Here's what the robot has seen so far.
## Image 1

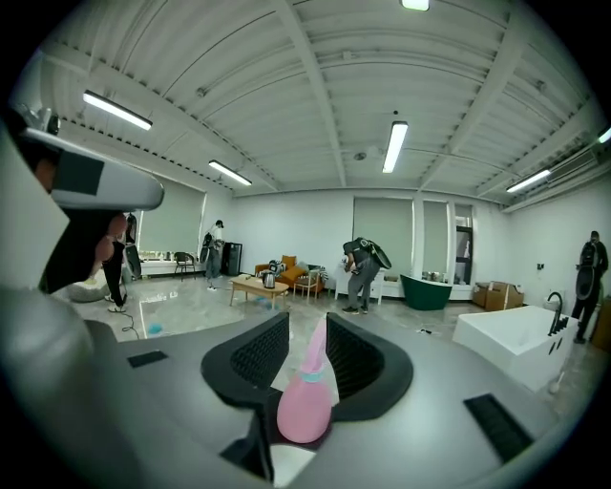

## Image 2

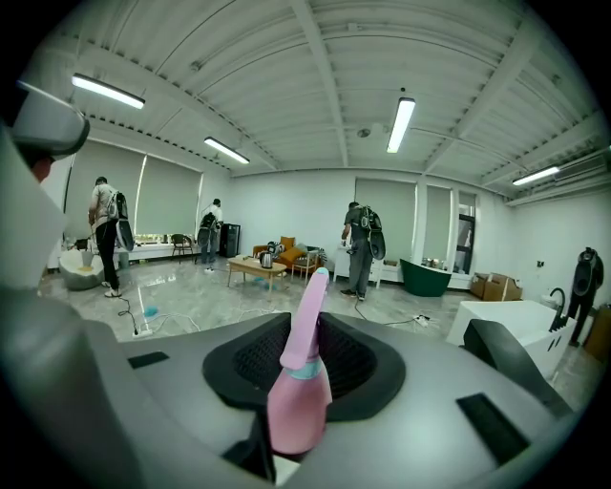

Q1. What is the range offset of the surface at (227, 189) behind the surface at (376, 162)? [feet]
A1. 4.8 feet

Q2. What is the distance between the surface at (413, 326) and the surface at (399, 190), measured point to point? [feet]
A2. 9.9 feet

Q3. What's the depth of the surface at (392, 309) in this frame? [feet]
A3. 6.3 feet

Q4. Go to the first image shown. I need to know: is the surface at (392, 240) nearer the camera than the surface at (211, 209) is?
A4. Yes

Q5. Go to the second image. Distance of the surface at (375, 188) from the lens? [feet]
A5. 10.6 feet

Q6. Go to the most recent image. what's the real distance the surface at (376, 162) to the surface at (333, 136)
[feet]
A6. 4.0 feet

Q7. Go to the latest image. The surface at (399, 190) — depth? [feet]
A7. 10.0 feet

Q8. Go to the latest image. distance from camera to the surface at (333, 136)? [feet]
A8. 7.7 feet

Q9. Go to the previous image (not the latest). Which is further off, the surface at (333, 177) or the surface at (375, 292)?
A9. The surface at (333, 177)

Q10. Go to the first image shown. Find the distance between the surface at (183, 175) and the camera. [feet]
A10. 9.7 feet

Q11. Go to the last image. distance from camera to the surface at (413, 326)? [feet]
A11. 4.8 feet

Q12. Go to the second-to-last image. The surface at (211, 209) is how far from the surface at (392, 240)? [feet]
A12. 17.2 feet

